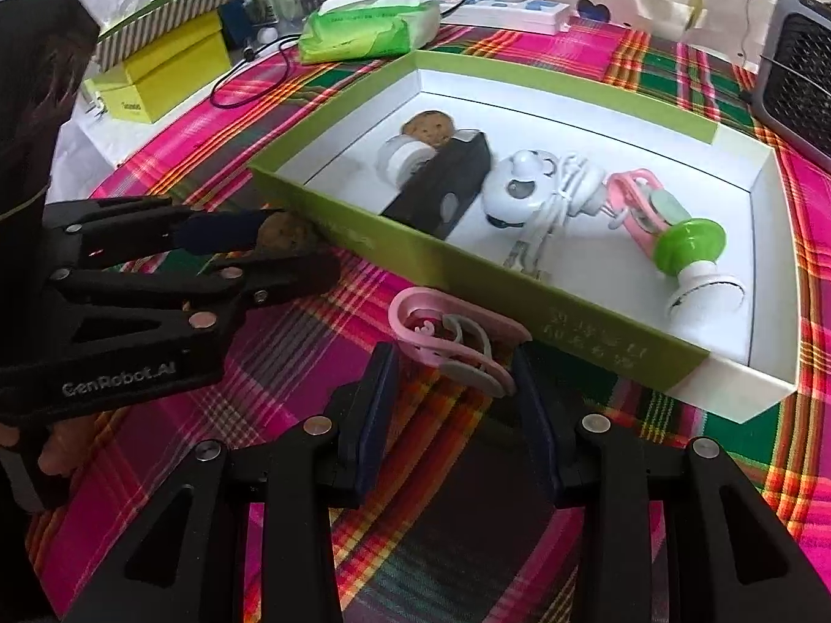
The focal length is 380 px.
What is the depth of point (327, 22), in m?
0.32
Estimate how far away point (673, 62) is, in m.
0.31
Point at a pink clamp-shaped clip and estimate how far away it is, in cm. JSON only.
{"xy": [459, 362], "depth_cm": 11.6}
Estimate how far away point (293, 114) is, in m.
0.27
